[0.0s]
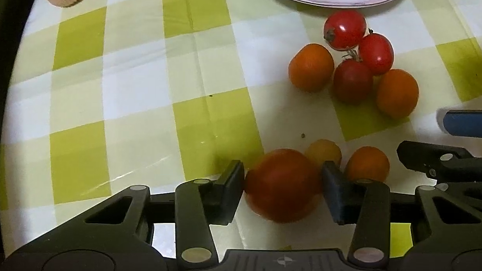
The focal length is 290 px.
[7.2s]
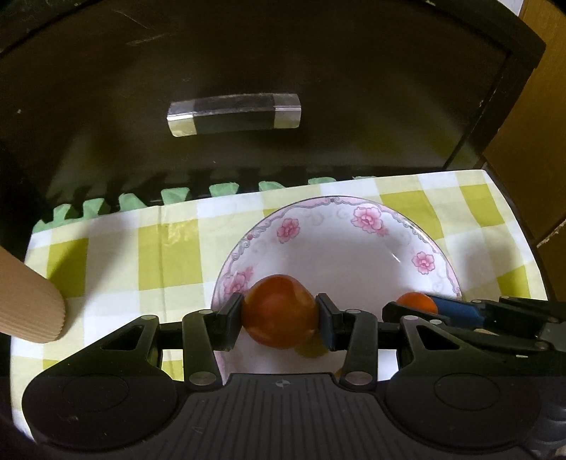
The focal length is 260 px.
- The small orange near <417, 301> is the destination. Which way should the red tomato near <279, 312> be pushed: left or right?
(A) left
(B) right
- (B)
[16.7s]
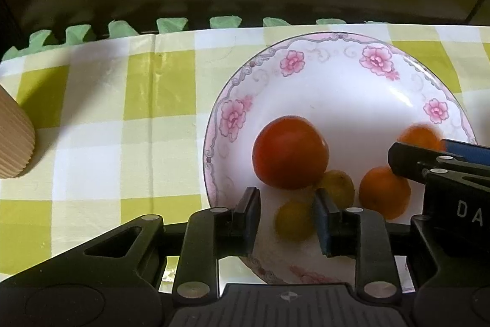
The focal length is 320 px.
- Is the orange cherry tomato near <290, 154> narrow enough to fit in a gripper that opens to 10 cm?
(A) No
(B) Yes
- (B)
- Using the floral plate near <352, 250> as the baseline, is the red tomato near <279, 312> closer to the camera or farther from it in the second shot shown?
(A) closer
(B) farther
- (A)
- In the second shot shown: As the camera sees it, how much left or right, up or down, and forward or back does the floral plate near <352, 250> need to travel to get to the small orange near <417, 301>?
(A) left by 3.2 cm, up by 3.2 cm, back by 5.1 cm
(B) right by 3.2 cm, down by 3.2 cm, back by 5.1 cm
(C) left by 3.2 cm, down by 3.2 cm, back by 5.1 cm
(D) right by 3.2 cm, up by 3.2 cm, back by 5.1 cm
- (B)
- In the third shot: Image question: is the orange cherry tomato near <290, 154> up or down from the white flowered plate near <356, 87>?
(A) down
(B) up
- (A)
